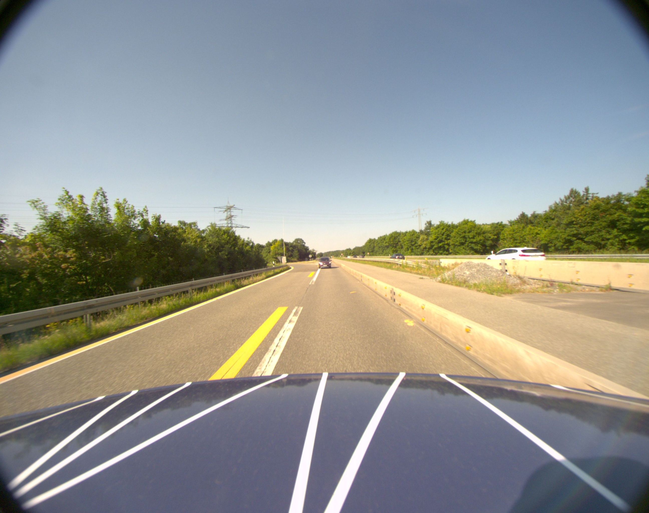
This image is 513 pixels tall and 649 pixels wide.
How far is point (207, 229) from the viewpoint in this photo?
75.7ft

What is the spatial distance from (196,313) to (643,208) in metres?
34.6

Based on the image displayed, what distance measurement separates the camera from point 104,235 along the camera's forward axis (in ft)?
34.7

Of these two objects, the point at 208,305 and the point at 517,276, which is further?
the point at 517,276

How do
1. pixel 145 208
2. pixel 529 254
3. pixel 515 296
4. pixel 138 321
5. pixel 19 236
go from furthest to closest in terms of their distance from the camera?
pixel 529 254 → pixel 145 208 → pixel 19 236 → pixel 515 296 → pixel 138 321

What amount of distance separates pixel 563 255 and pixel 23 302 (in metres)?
25.3

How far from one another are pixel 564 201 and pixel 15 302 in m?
63.1

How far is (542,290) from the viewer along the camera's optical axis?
826 cm

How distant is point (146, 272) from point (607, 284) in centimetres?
1967

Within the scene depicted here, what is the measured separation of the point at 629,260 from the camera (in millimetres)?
16827

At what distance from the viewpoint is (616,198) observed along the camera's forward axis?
22.8m

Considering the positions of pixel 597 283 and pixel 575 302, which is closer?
pixel 575 302

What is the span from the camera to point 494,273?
10279 millimetres

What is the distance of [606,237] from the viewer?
22605 mm

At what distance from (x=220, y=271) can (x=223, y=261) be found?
1.06 metres

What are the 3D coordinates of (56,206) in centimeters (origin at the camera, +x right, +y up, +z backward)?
(-1227, 241, -1041)

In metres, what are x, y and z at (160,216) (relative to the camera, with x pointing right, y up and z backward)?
(-10.82, 2.79, -14.91)

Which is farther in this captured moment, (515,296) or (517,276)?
(517,276)

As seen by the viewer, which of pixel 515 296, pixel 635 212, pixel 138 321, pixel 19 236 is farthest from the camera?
pixel 635 212

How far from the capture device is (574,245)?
25292mm

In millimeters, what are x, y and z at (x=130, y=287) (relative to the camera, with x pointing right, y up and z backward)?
(-10464, -1529, -12238)

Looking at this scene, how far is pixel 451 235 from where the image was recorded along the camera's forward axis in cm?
4798

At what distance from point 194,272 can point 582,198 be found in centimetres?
5679
